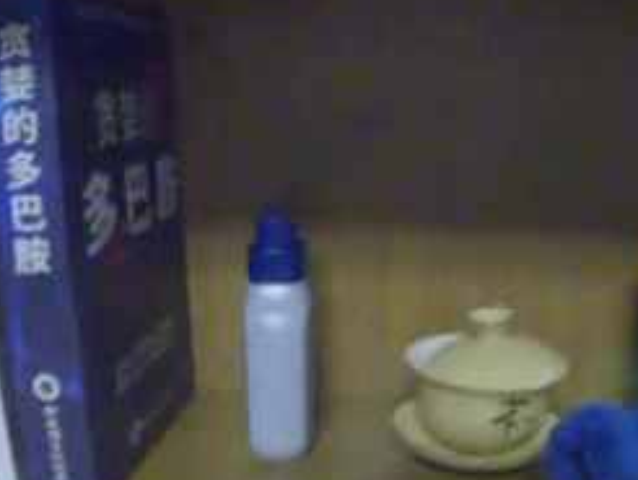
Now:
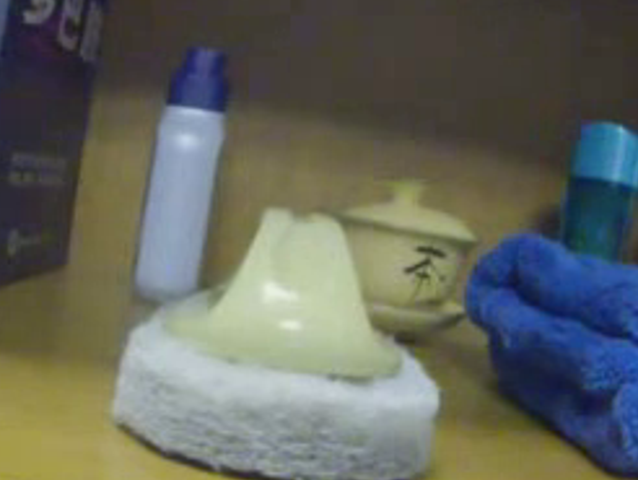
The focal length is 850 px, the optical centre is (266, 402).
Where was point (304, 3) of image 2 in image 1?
[371, 107]
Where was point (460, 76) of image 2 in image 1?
[543, 159]
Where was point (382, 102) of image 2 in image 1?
[468, 199]
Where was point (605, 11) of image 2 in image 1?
out of view
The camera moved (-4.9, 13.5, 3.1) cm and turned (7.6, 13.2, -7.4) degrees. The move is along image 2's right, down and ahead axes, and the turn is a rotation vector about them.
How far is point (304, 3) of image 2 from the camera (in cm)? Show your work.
Match in image 1: (371, 107)
Lens distortion: too large to triangulate
Estimated depth ~ 43.2 cm
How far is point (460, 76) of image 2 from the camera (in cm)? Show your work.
Match in image 1: (543, 159)
Lens distortion: too large to triangulate
Estimated depth ~ 44.7 cm
